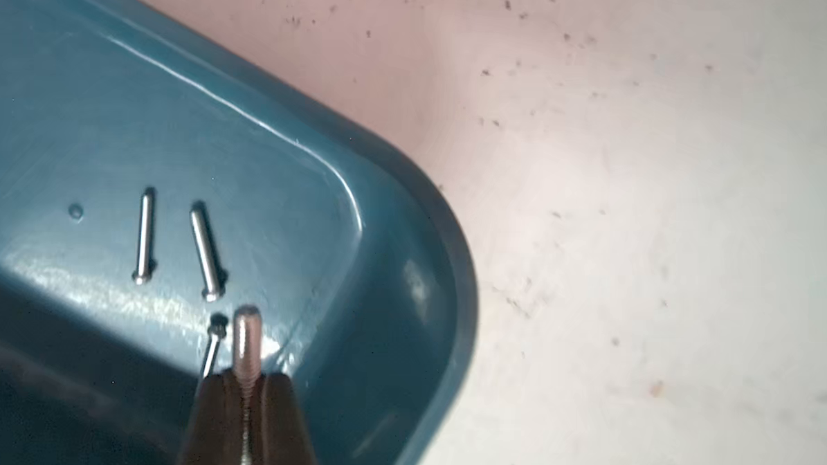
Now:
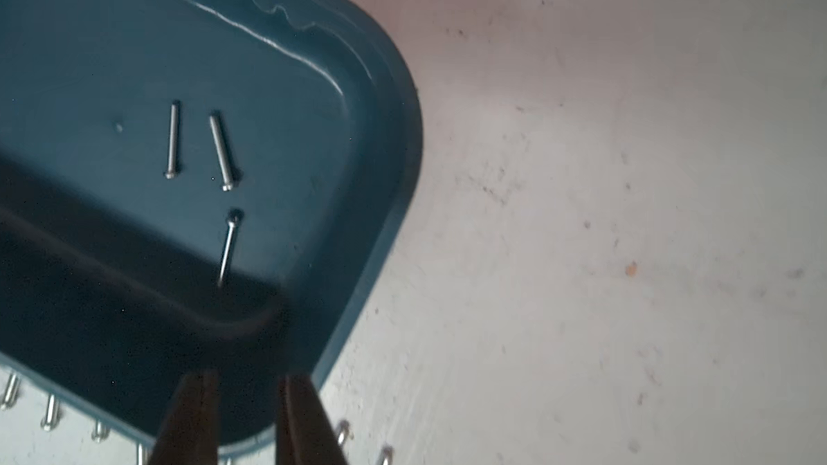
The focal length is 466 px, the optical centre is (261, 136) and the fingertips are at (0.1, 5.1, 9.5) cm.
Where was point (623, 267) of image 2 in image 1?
[648, 386]
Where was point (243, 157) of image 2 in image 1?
[230, 255]
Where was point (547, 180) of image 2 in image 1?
[577, 293]
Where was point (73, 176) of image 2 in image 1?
[17, 269]
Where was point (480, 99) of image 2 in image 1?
[512, 201]
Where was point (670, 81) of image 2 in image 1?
[724, 191]
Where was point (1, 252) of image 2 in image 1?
out of view
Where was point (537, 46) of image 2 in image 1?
[583, 145]
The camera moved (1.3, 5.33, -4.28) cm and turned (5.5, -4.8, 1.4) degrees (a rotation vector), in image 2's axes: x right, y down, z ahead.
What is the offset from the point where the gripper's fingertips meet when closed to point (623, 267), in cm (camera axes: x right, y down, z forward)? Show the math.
In image 1: (648, 386)
Lens distortion: small
With the camera's turn undone = (648, 386) rotated by (-5.5, 4.8, -1.4) degrees = (754, 459)
Disparity in y = 459 - 267 = 192 px
Pixels from centre = 459 - 136 = 323 px
Depth = (focal length * move down - pixels from centre * move ahead) / disparity = (466 * 5.33 - 323 * (-4.28)) / 192 = (2483.78 - (-1382.44)) / 192 = 3866.22 / 192 = 20.1 cm
Right of the camera ~ 15.7 cm
Down from the camera ~ 5.3 cm
Offset = (right, down, depth) - fingertips = (15.7, 5.3, 20.1) - (0.1, 5.1, 9.5) = (15.6, 0.2, 10.6) cm
Between the fingers? no
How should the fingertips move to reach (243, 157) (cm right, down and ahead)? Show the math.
In image 1: (230, 255)
Lens distortion: small
With the camera's turn undone = (230, 255) rotated by (-5.5, 4.8, -1.4) degrees = (272, 304)
Disparity in y = 304 - 157 = 147 px
Pixels from centre = 304 - 136 = 168 px
Depth = (focal length * move down - pixels from centre * move ahead) / disparity = (466 * 5.33 - 168 * (-4.28)) / 147 = (2483.78 - (-719.04)) / 147 = 3202.82 / 147 = 21.8 cm
Right of the camera = (x - centre x) * depth / focal length = (243 - 261) * 21.8 / 466 = -0.8 cm
Down from the camera = (y - centre y) * depth / focal length = (157 - 136) * 21.8 / 466 = 1.0 cm
Offset = (right, down, depth) - fingertips = (-0.8, 1.0, 21.8) - (0.1, 5.1, 9.5) = (-0.9, -4.1, 12.3) cm
Between the fingers? no
